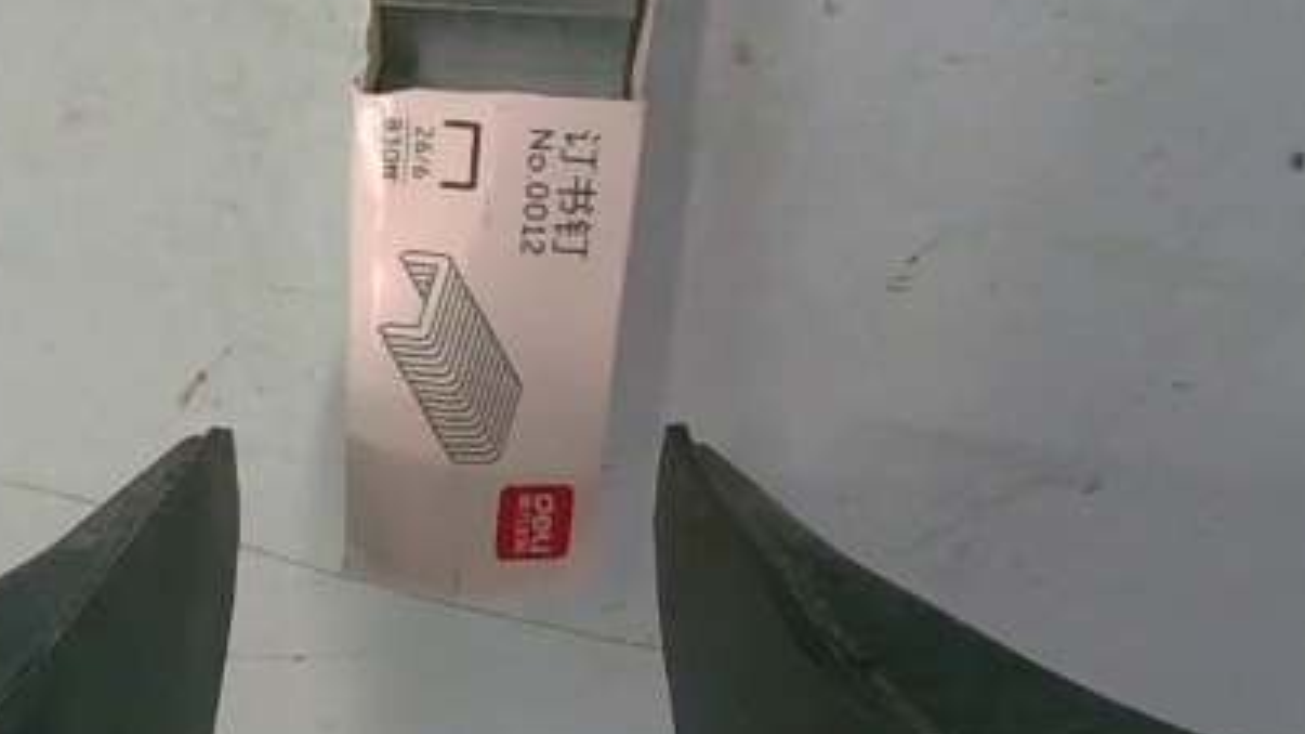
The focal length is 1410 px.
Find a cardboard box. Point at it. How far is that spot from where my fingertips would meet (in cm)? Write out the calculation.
Where the fingertips would meet: pixel (441, 468), depth ≈ 14.9 cm
Cardboard box: pixel (498, 147), depth ≈ 14.1 cm
Ahead = object depth − fingertip depth = 14.1 − 14.9 = -0.8 cm
Right of the fingertips ≈ 0.6 cm
Down from the fingertips ≈ -3.3 cm
Straight-line distance = √(ahead² + right² + down²) = √((-0.8)² + 0.6² + (-3.3)²) = 3.4 cm
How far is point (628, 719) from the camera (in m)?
0.186
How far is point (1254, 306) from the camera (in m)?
0.167
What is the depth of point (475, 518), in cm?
15.1
